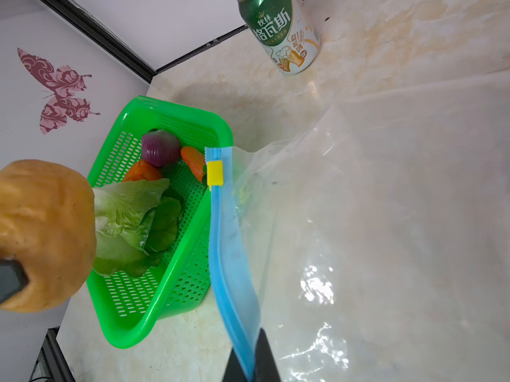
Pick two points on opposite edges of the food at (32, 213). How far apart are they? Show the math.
True size: about 8.8 cm
Opposite edges: (30, 160), (38, 311)
Apparent size = sqrt((38 - 30)^2 + (311 - 160)^2) = 151 px
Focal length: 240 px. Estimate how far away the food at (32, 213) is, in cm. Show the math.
Distance from the camera = focal length * true size / apparent size = 240 * 8.8 / 151 = 14.0 cm
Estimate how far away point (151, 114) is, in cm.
45.4
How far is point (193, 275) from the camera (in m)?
0.284
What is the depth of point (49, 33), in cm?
58.3
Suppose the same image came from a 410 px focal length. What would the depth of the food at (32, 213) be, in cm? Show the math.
Distance from the camera = focal length * true size / apparent size = 410 * 8.8 / 151 = 23.9 cm
